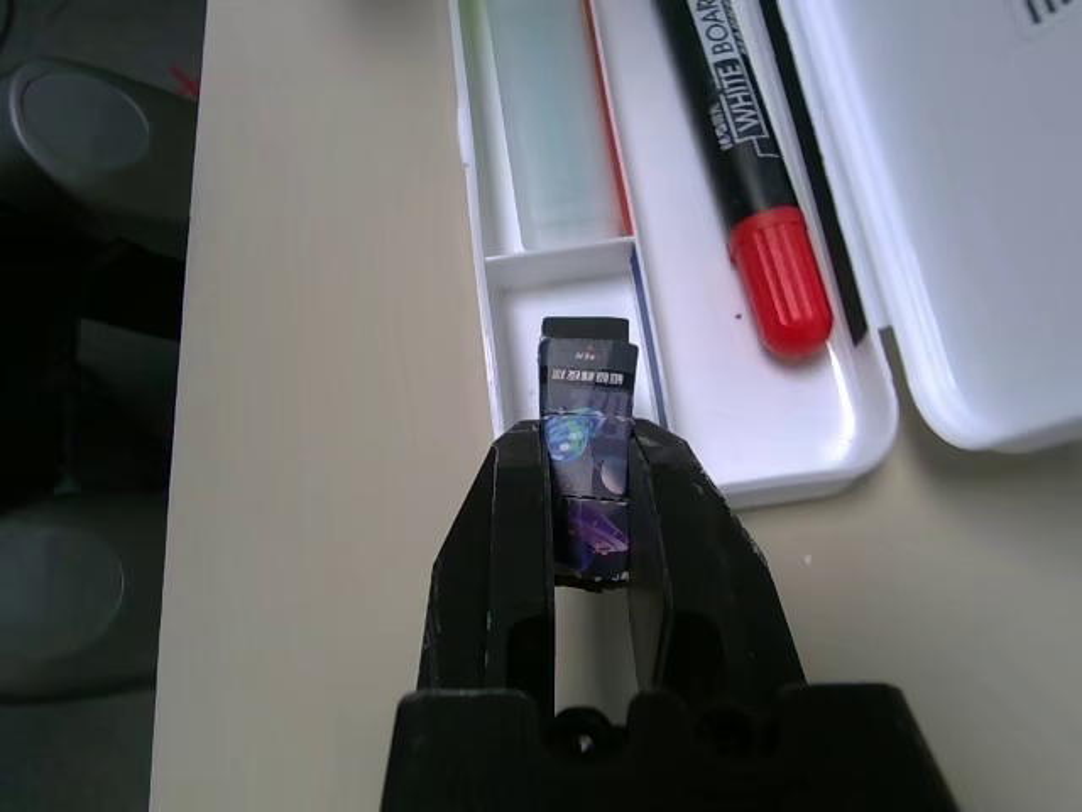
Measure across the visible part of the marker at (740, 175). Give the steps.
Physical span ≈ 1.6 cm
Edge pixels: (713, 184), (783, 163)
Span in the image = √((783 − 713)² + (184 − 163)²) = 73 px
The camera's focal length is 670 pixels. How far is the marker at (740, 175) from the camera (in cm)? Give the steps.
Depth = focal length × physical span ÷ span in the image = 670 × 1.6 ÷ 73 = 14.7 cm
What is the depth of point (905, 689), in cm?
13.5
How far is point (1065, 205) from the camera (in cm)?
11.2
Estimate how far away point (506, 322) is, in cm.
16.3
